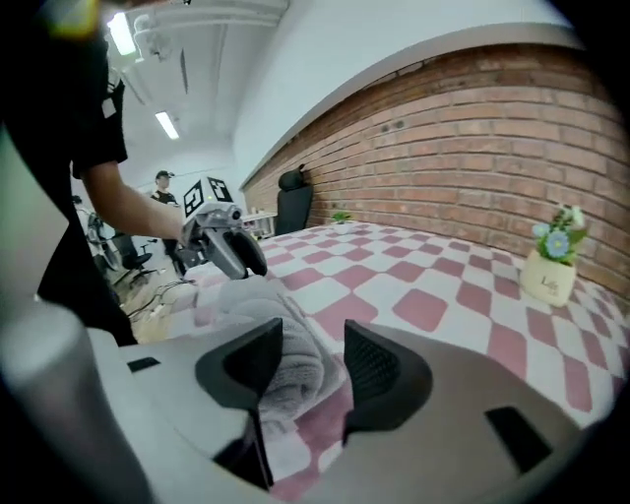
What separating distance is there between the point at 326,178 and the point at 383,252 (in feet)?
2.434

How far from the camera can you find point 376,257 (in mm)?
369

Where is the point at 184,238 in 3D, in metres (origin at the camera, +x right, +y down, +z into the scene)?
(-0.221, -0.017, 0.204)

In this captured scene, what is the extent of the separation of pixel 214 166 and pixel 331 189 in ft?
13.693

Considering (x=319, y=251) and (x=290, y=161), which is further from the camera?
(x=290, y=161)

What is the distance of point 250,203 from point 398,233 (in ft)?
11.596

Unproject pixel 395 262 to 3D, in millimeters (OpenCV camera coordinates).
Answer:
(192, 33, 332)

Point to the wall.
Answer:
[473, 129]

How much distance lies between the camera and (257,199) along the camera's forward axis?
2.671m

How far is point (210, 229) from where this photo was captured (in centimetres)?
20.2

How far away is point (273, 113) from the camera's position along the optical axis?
1047mm

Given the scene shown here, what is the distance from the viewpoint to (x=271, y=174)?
5.922 ft

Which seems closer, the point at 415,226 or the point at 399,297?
the point at 399,297

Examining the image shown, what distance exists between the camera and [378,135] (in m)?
0.556

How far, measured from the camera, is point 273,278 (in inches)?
12.75

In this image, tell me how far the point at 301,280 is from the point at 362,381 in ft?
0.810

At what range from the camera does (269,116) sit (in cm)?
113.2

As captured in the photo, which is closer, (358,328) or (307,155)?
(358,328)
